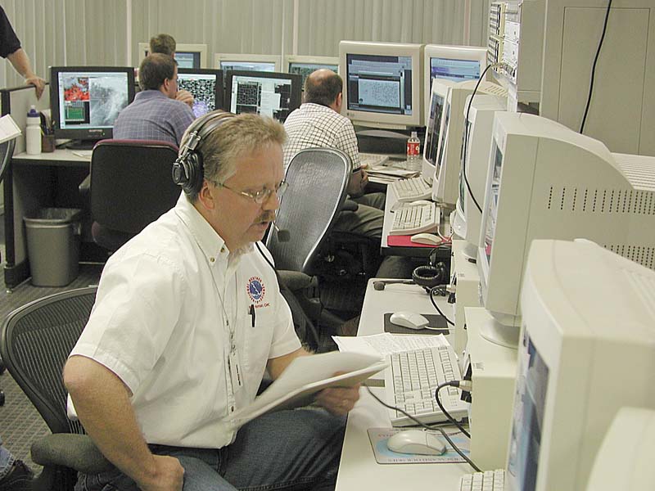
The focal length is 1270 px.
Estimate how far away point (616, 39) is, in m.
2.765
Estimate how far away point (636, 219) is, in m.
2.320
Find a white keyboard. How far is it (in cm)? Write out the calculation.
Location: (422, 385)
Endpoints: (392, 424), (452, 348)
Apparent size = √((452 - 392)² + (424 - 348)²) = 97 px
True size ≈ 20.5 cm
Depth = focal length · true size / apparent size = 1270 · 20.5 / 97 = 268.4 cm
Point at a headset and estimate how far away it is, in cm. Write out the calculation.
Location: (194, 156)
Endpoints: (181, 186), (214, 110)
Apparent size = √((214 - 181)² + (186 - 110)²) = 83 px
True size ≈ 16.8 cm
Depth = focal length · true size / apparent size = 1270 · 16.8 / 83 = 257.1 cm
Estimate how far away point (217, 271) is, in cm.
260.6
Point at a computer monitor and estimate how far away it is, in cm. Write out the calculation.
Location: (475, 168)
Endpoints: (465, 254), (485, 94)
Apparent size = √((485 - 465)² + (254 - 94)²) = 161 px
True size ≈ 39.3 cm
Depth = focal length · true size / apparent size = 1270 · 39.3 / 161 = 310.0 cm
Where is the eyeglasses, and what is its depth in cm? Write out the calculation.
Location: (259, 193)
Endpoints: (216, 185), (286, 190)
Apparent size = √((286 - 216)² + (190 - 185)²) = 70 px
True size ≈ 14.4 cm
Depth = focal length · true size / apparent size = 1270 · 14.4 / 70 = 261.3 cm
